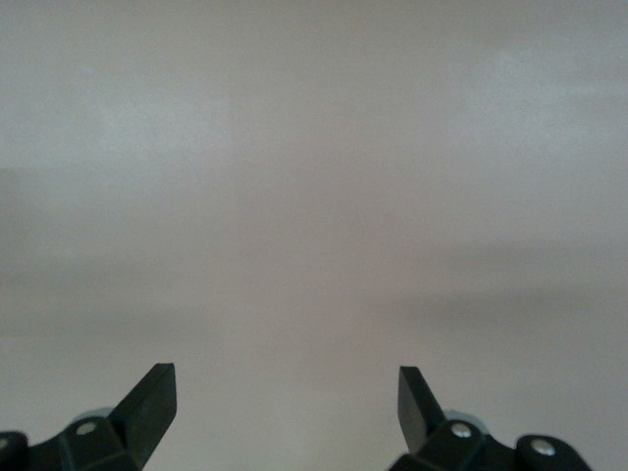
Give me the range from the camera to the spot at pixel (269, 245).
That's 53.3 centimetres.

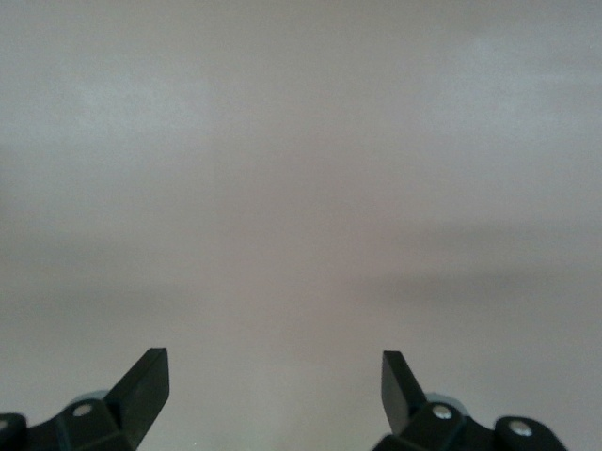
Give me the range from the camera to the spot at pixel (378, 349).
That's 55.5 centimetres.

